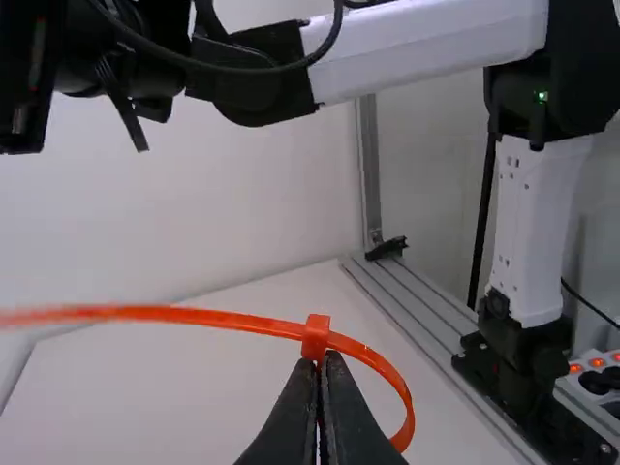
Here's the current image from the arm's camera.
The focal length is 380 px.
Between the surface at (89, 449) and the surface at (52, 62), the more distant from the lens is the surface at (89, 449).
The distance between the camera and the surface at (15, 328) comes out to 74.7 centimetres.
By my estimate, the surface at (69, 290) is 78.5 centimetres from the camera.
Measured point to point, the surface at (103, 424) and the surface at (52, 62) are 58.4 centimetres apart.
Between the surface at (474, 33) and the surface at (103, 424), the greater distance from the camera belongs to the surface at (103, 424).
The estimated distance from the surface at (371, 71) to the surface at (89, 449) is 61.9 centimetres.
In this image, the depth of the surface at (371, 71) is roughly 25.9 centimetres.
